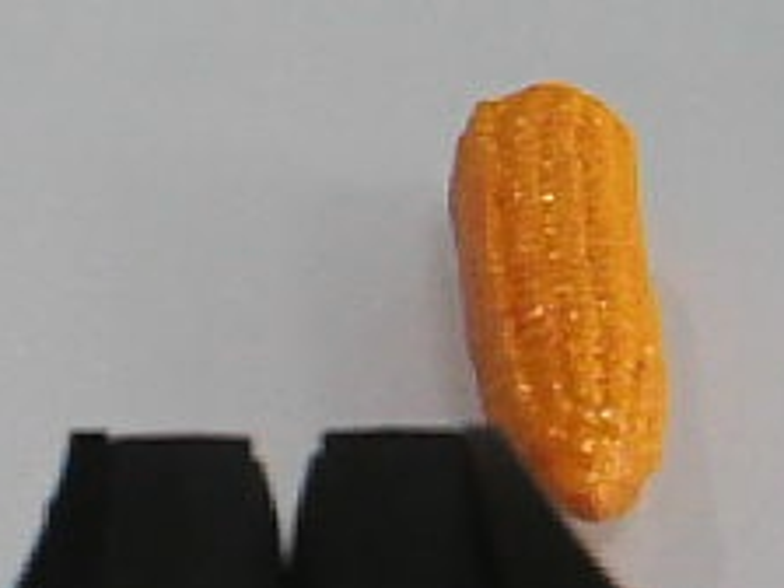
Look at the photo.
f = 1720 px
[request] What width must the gripper clear to close on the corn at pixel (544,197)? Use millimeters. A rough figure will do.
[reply] 41 mm.
[request] How far back from the lens is the corn at pixel (544,197)? Use millimeters. A rough figure will do.
[reply] 399 mm.
